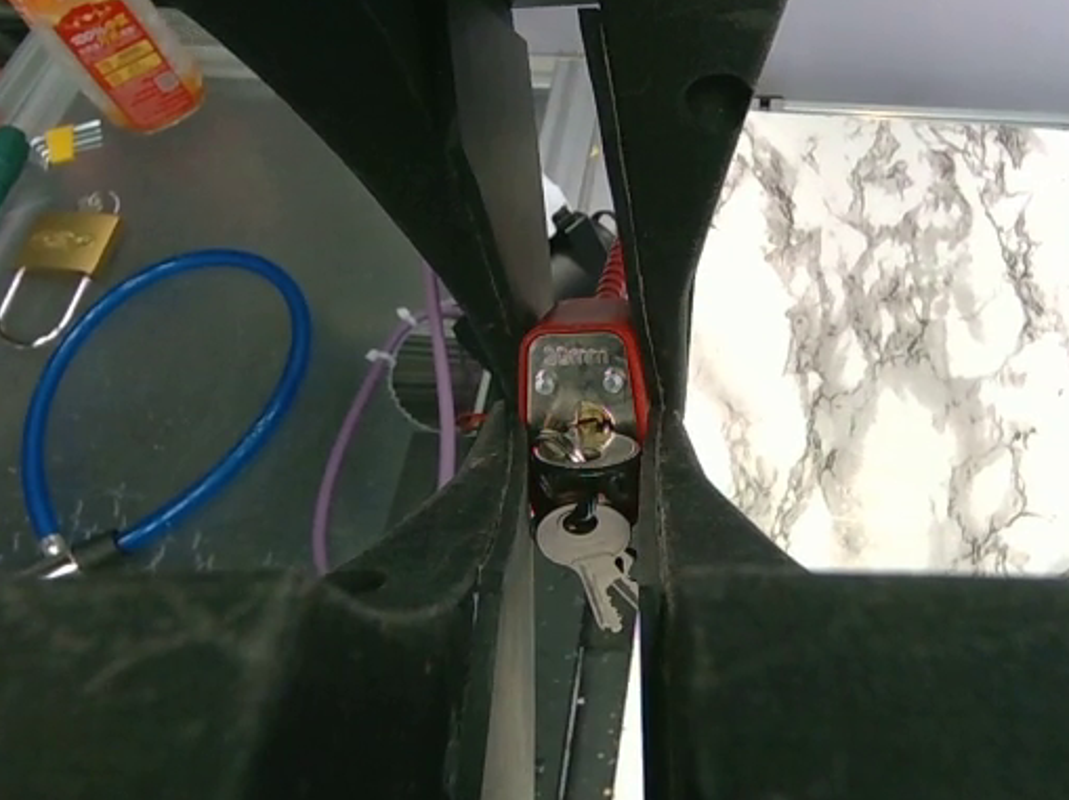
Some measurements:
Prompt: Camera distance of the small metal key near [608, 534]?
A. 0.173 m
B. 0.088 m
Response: B

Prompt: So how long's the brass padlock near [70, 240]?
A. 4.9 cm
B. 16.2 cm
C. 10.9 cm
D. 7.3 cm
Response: C

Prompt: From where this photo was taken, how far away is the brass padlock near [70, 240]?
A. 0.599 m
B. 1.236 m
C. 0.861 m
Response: A

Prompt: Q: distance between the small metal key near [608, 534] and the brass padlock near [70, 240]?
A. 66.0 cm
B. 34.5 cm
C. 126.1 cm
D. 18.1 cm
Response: A

